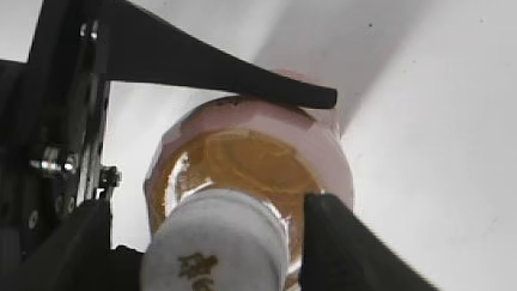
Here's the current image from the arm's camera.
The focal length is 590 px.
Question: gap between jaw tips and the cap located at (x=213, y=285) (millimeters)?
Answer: About 9 millimeters straight-line.

